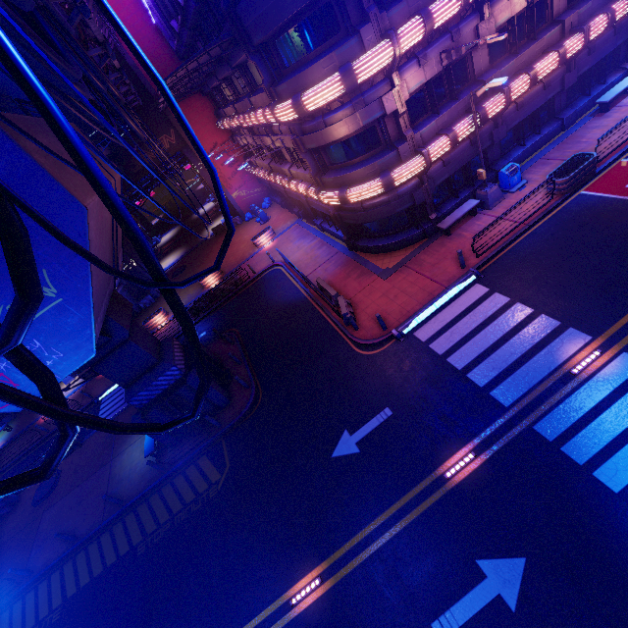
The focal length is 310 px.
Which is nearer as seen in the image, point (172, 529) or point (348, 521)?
point (348, 521)

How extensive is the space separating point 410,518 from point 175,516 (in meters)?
10.6

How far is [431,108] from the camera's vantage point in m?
15.3

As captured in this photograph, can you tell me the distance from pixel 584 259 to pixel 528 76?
378 inches

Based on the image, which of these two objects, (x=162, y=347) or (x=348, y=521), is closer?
(x=348, y=521)

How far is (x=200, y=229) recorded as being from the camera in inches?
1738

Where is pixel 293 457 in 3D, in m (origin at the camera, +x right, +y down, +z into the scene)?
(-0.84, 6.01, 13.13)

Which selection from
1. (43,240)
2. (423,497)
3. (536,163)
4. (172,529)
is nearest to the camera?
(43,240)

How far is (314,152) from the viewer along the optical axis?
17125 mm

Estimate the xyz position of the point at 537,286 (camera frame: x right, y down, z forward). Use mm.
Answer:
(9181, -1150, 12914)

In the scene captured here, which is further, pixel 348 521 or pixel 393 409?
pixel 393 409

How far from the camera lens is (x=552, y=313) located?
11.8 meters

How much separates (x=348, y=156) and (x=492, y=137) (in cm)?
792

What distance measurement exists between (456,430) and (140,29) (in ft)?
123

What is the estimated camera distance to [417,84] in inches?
553

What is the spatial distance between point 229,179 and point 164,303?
15134 millimetres

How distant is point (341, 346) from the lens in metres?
16.0

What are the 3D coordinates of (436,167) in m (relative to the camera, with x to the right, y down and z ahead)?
(6.36, -7.64, 16.34)

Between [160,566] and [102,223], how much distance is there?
1385cm

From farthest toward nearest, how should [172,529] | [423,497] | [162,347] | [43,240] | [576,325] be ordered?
[162,347] → [172,529] → [576,325] → [423,497] → [43,240]

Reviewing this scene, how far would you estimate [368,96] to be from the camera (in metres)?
13.6

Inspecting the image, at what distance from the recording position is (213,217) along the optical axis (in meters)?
45.0

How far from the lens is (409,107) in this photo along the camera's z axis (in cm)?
1509
